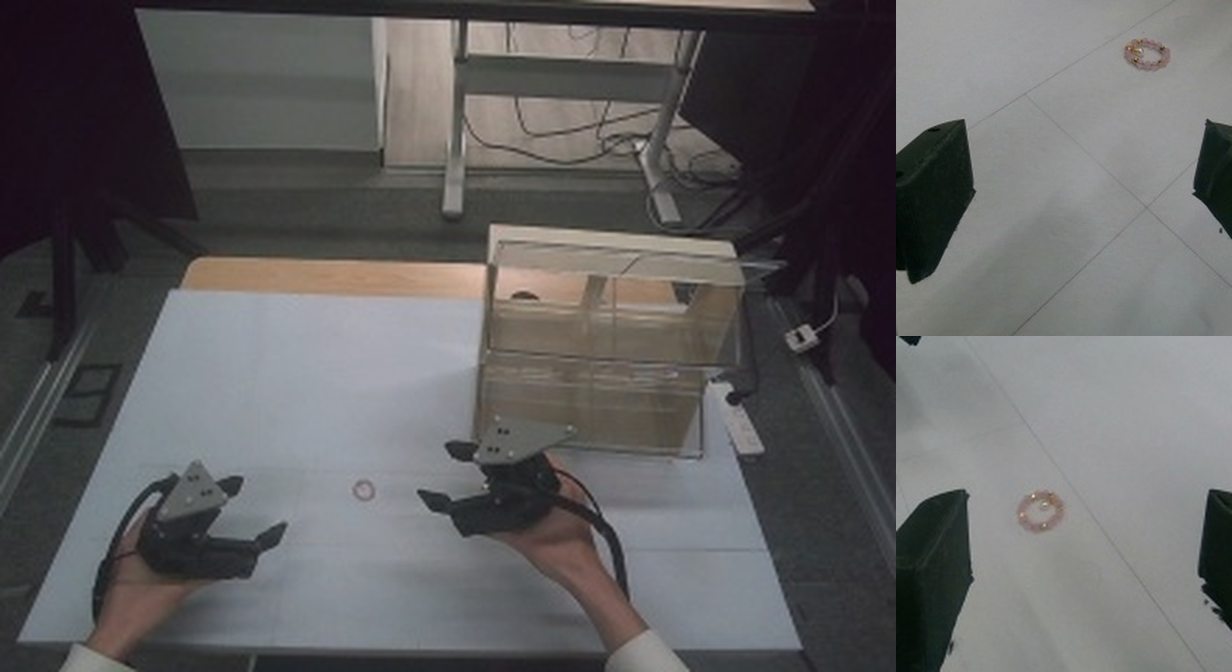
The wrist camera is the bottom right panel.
Q1. am i right that the spot at pixel (1125, 573) is further from camera than the spot at pixel (1086, 346)
A1. Nope

Q2. What's the as-the-crow-flies distance from the spot at pixel (1158, 517) to the spot at pixel (1086, 346)? I need it in centimetres. Use a full sentence.
A2. The straight-line distance between the spot at pixel (1158, 517) and the spot at pixel (1086, 346) is 18.4 centimetres.

Q3. What distance separates the spot at pixel (971, 509) from the spot at pixel (1125, 573)? I need it in centimetres. Use a full sentence.
A3. The actual distance between the spot at pixel (971, 509) and the spot at pixel (1125, 573) is close to 9.3 centimetres.

Q4. What distance is the spot at pixel (1158, 517) from the camera at? I need it in centimetres. Tell me briefly.
A4. The spot at pixel (1158, 517) sits 23.8 centimetres from the camera.

Q5. depth of the spot at pixel (1044, 448)
I need it in centimetres. Use a full sentence.
A5. The estimated depth of the spot at pixel (1044, 448) from the camera is 27.2 centimetres.

